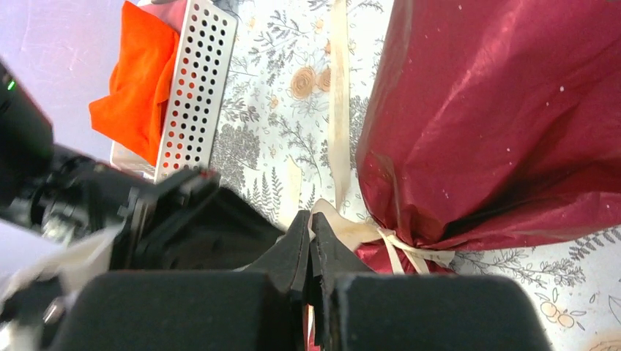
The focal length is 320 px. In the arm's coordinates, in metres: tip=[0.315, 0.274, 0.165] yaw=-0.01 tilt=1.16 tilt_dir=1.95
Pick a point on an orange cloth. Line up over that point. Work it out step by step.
Orange cloth: pixel (135, 80)
Going straight down, the gripper lands at: (399, 219)
Gap right in the image ≈ -0.374 m
Gap up in the image ≈ 0.202 m
Image right, in the arm's axes = (cos(yaw), sin(yaw)) = (cos(-0.01), sin(-0.01)) = (1.000, -0.010)
Image up, in the arm's axes = (-sin(yaw), cos(yaw)) = (0.010, 1.000)
Move = gap right · image right + gap up · image up = -0.374 · (1.000, -0.010) + 0.202 · (0.010, 1.000) = (-0.372, 0.206) m
New position = tip + move = (0.315, 0.274) + (-0.372, 0.206) = (-0.057, 0.480) m
Length of the move = √((-0.372)² + 0.206²) = 0.425 m
Lined up before moving (within 0.02 m)? 0.425 ≥ 0.02, so no
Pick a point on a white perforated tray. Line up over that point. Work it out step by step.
White perforated tray: pixel (194, 88)
Going straight down, the gripper lands at: (399, 219)
Gap right in the image ≈ -0.314 m
Gap up in the image ≈ 0.193 m
Image right, in the arm's axes = (cos(yaw), sin(yaw)) = (cos(-0.01), sin(-0.01)) = (1.000, -0.010)
Image up, in the arm's axes = (-sin(yaw), cos(yaw)) = (0.010, 1.000)
Move = gap right · image right + gap up · image up = -0.314 · (1.000, -0.010) + 0.193 · (0.010, 1.000) = (-0.312, 0.196) m
New position = tip + move = (0.315, 0.274) + (-0.312, 0.196) = (0.003, 0.470) m
Length of the move = √((-0.312)² + 0.196²) = 0.368 m
Lined up before moving (within 0.02 m)? 0.368 ≥ 0.02, so no
